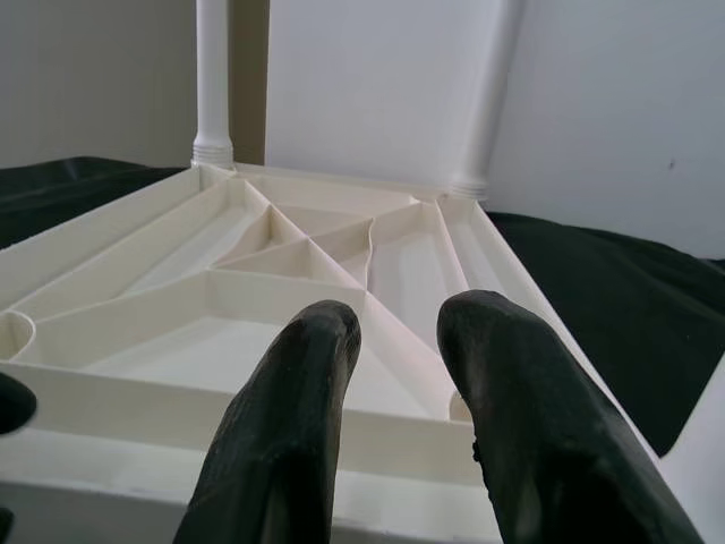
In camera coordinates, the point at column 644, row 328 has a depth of 382mm.
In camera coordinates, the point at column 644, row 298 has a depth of 434mm.
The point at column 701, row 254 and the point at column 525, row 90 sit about 288mm from each other.
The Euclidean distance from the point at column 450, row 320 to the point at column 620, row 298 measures 405mm.
